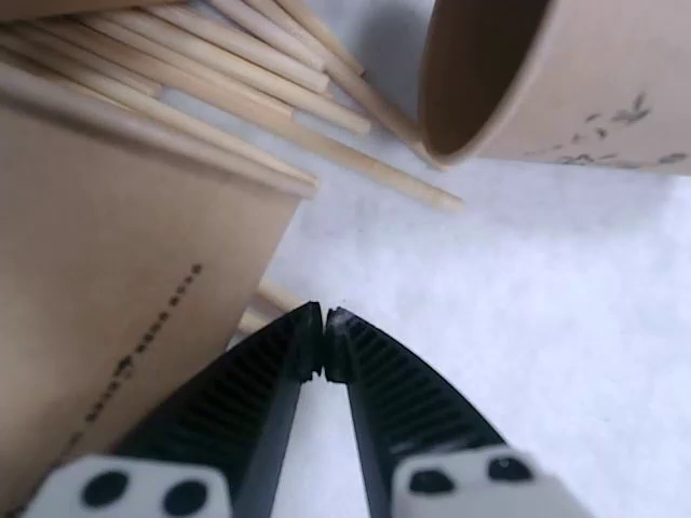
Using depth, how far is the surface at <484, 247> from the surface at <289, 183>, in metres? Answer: Best guess: 0.06m.
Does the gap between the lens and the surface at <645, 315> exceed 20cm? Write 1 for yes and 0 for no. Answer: 0
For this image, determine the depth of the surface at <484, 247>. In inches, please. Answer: The depth is 6in.
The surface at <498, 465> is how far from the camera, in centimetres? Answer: It's 8cm away.
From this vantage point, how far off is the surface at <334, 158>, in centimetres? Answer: Around 14cm.
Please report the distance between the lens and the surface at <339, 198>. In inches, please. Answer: I'd say 5in.
